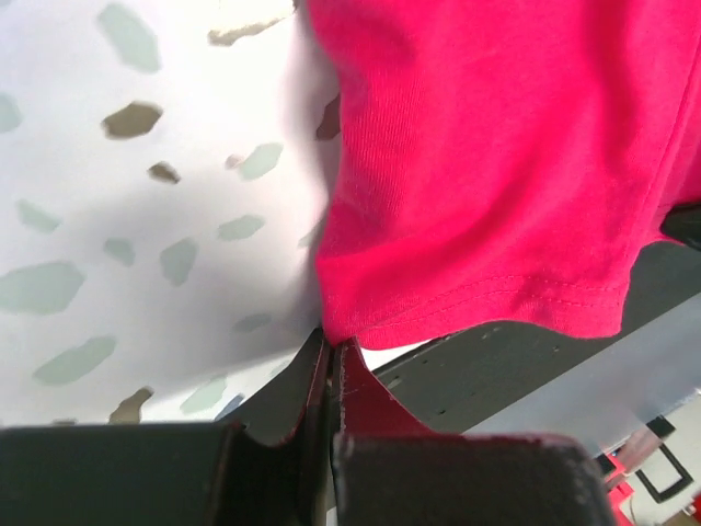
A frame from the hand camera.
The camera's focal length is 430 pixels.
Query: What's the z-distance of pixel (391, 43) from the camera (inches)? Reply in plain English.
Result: Roughly 3.5 inches from the viewpoint.
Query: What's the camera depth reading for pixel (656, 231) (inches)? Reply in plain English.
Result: I'd estimate 8.1 inches.
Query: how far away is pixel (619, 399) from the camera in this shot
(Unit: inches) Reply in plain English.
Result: Close to 16.6 inches.
